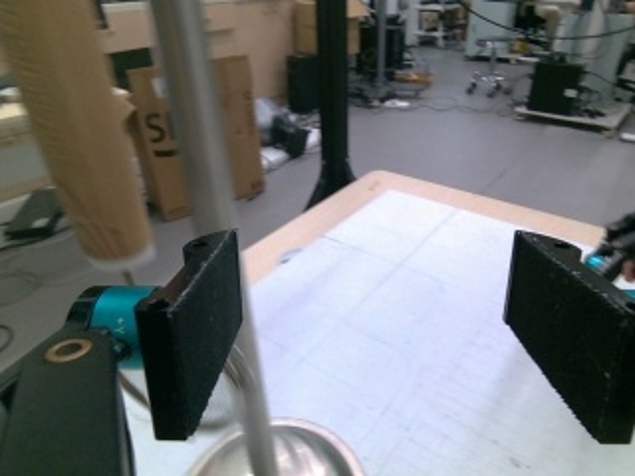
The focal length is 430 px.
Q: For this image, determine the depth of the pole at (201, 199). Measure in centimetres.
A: 17.3 cm
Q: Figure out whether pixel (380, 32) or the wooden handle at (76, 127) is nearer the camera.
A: The wooden handle at (76, 127)
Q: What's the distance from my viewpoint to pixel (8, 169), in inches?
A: 64.4 in
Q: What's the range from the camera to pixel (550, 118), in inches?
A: 119.7 in
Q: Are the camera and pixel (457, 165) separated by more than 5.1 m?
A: No
